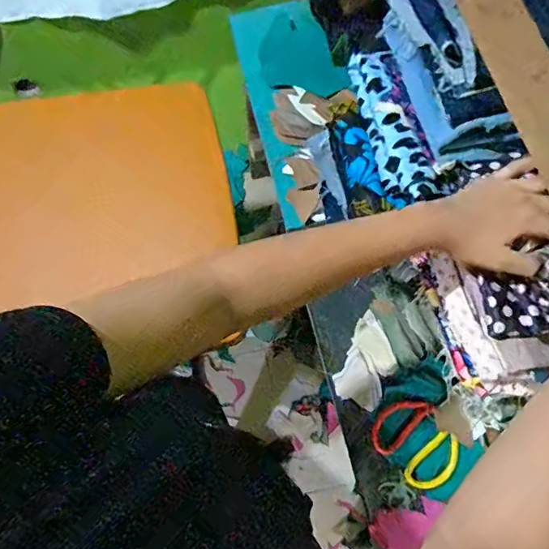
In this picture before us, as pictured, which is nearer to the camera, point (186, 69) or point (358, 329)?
point (358, 329)

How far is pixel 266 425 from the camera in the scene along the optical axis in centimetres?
136.0

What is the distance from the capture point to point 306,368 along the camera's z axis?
1380 millimetres

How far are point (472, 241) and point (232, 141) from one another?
1197 mm

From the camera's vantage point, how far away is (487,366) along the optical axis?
1.468 ft

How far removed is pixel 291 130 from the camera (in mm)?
935

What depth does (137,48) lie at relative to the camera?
45.34 inches

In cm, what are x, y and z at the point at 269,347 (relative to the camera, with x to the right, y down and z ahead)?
(-1.4, 21.5, 139.0)

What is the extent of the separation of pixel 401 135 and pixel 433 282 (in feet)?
0.524

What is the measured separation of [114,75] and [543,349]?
1167 millimetres

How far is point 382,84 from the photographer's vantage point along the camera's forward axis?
51.0 cm

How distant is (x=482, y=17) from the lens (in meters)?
0.375

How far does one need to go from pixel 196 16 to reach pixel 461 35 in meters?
0.838

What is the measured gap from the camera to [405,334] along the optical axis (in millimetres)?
759

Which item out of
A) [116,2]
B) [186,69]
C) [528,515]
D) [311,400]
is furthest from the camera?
[311,400]

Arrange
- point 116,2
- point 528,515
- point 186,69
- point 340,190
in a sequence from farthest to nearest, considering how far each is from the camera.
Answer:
point 186,69
point 116,2
point 340,190
point 528,515

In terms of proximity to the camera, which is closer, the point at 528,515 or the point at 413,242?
the point at 528,515

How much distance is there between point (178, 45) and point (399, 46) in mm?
823

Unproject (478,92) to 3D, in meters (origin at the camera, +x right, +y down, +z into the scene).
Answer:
(0.185, -0.165, 0.429)

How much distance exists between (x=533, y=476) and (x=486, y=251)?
177mm

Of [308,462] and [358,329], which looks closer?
[358,329]

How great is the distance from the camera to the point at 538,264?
412mm

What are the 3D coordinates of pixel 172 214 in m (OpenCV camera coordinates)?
(-0.291, -0.170, 1.342)
